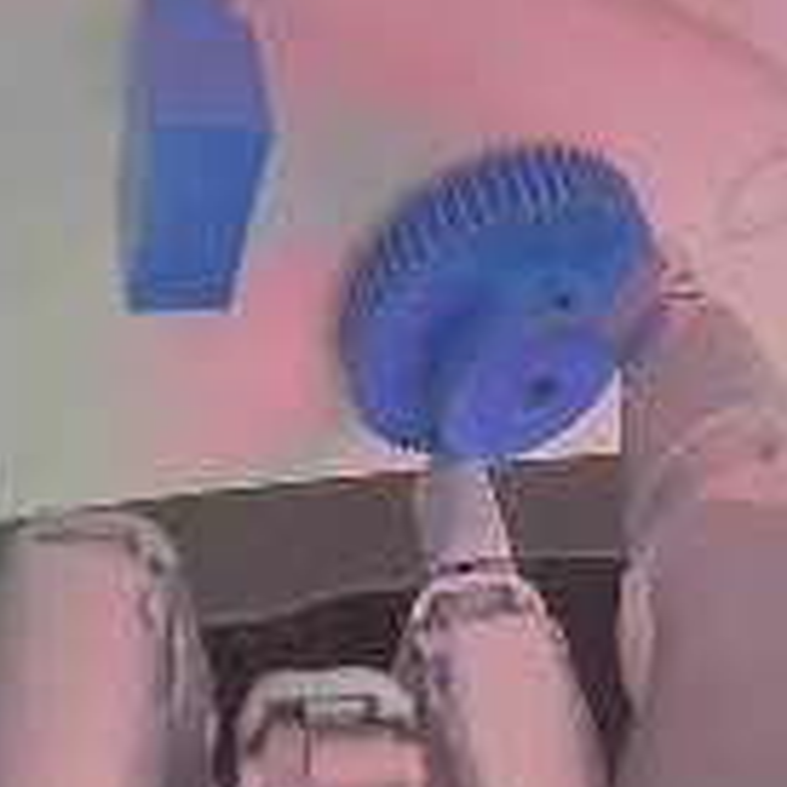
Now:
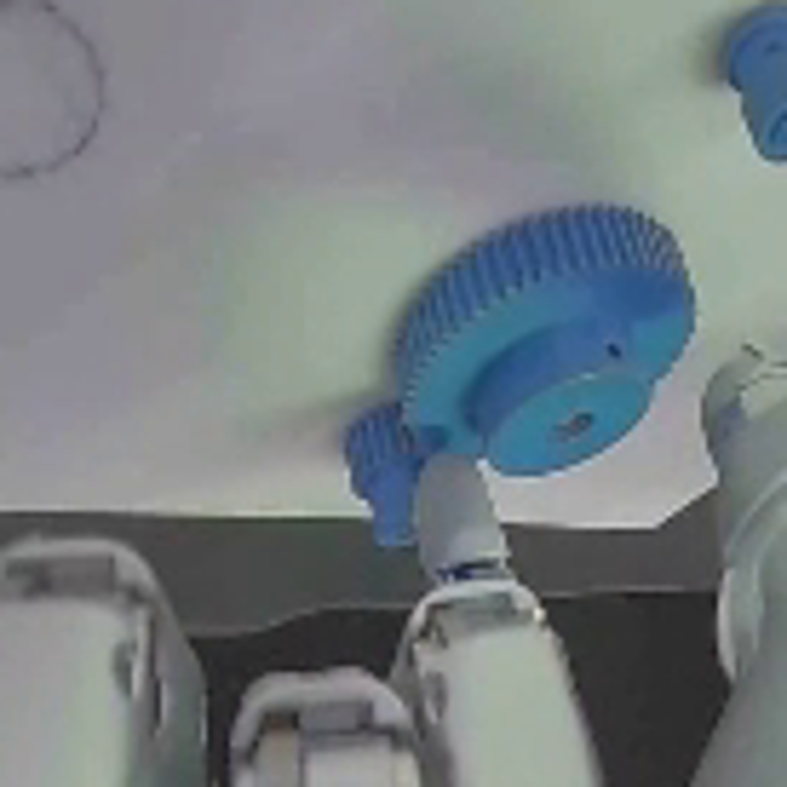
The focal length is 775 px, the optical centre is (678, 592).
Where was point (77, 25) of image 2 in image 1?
out of view
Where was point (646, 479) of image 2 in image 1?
out of view
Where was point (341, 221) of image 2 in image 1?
out of view
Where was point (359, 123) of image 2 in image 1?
out of view
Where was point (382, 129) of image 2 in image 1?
out of view
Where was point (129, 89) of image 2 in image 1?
out of view
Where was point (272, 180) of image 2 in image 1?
out of view
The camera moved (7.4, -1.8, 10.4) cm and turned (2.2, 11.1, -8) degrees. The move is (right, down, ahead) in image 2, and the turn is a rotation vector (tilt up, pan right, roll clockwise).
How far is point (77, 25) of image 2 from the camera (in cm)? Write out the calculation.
In image 1: out of view, so can't triangulate
Estimated depth: about 6.1 cm
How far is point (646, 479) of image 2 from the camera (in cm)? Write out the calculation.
In image 1: out of view, so can't triangulate
Estimated depth: about 27.8 cm
